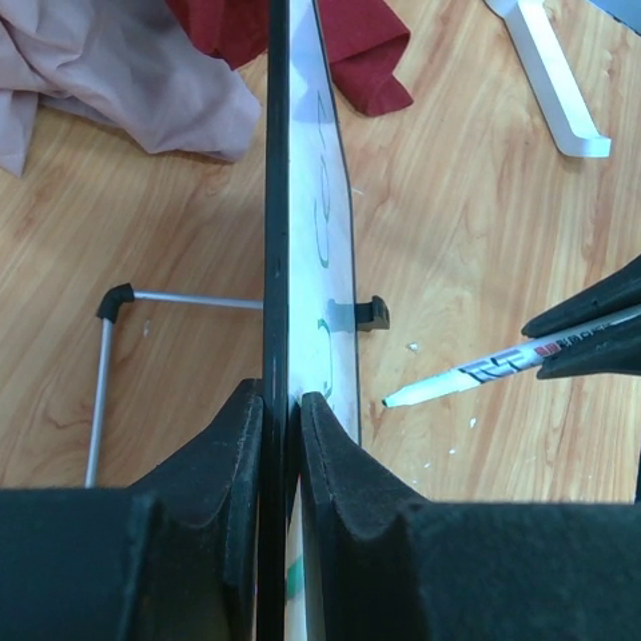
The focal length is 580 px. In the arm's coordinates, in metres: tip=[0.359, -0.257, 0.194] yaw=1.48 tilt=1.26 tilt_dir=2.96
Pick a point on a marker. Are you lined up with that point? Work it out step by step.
Marker: at (522, 357)
Spot straight below the gripper: (192, 477)
Offset right in the picture ≈ 0.105 m
Offset up in the picture ≈ 0.035 m
Picture right, in the arm's axes = (cos(yaw), sin(yaw)) = (cos(1.48), sin(1.48)) = (0.091, 0.996)
Picture up, in the arm's axes = (-sin(yaw), cos(yaw)) = (-0.996, 0.091)
Move = offset right × picture right + offset up × picture up = 0.105 × (0.091, 0.996) + 0.035 × (-0.996, 0.091) = (-0.025, 0.108) m
New position = tip + move = (0.359, -0.257) + (-0.025, 0.108) = (0.334, -0.149) m
Length of the move = √((-0.025)² + 0.108²) = 0.111 m
Lined up (within 0.02 m)? 0.111 ≥ 0.02, so no
